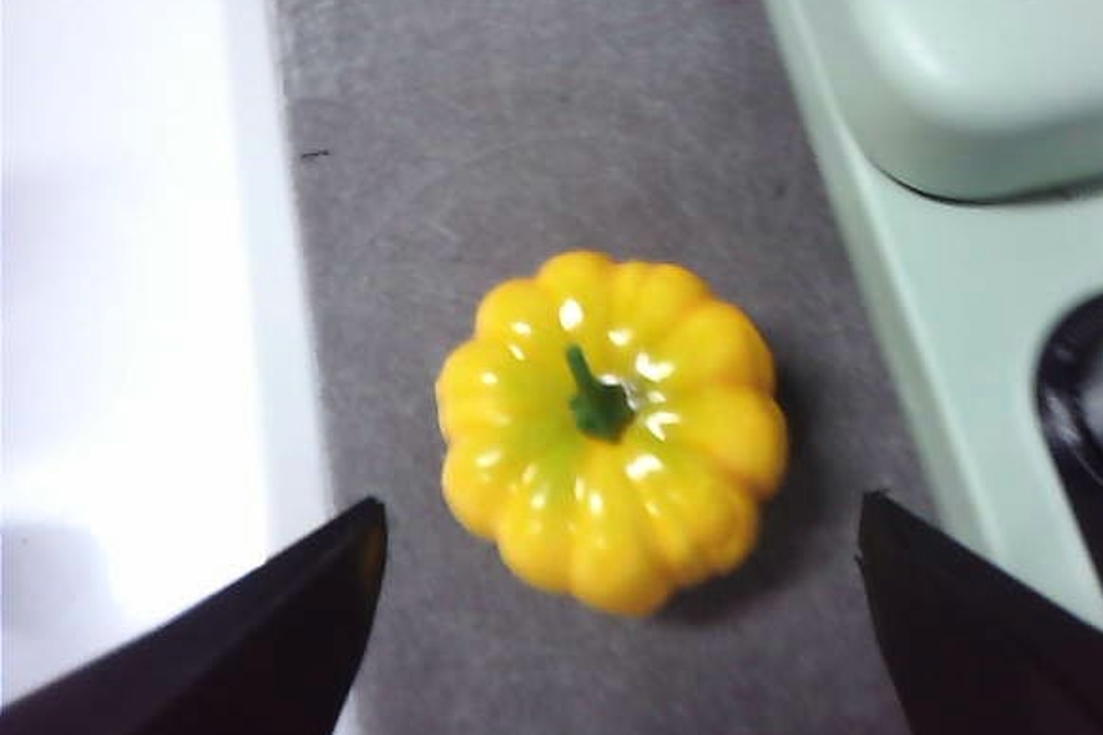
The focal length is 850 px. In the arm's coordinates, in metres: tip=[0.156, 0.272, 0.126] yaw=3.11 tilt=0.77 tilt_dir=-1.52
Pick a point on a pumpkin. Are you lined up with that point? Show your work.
Pumpkin: pixel (611, 427)
Going straight down, the gripper lands at: (644, 571)
Offset right in the picture ~ -0.007 m
Offset up in the picture ~ 0.028 m
Picture right, in the arm's axes = (cos(yaw), sin(yaw)) = (cos(3.11), sin(3.11)) = (-1.000, 0.032)
Picture up, in the arm's axes = (-sin(yaw), cos(yaw)) = (-0.032, -1.000)
Move = offset right * picture right + offset up * picture up = -0.007 * (-1.000, 0.032) + 0.028 * (-0.032, -1.000) = (0.006, -0.028) m
New position = tip + move = (0.156, 0.272) + (0.006, -0.028) = (0.162, 0.244) m
Length of the move = sqrt(0.006**2 + (-0.028)**2) = 0.029 m
Lined up (within 0.02 m)? 0.029 >= 0.02, so no
